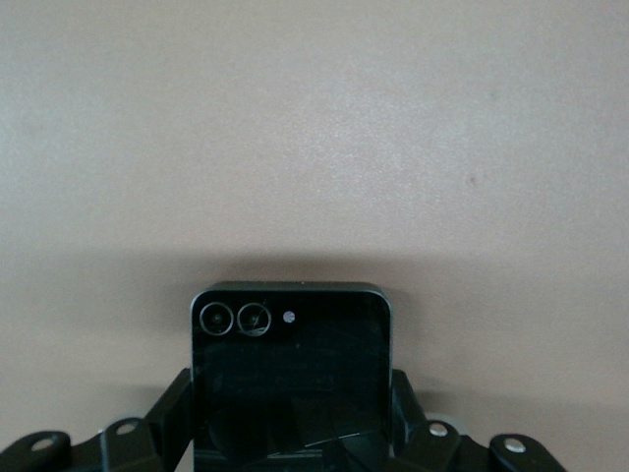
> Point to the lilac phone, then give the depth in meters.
not found
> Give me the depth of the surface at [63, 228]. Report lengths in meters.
0.151
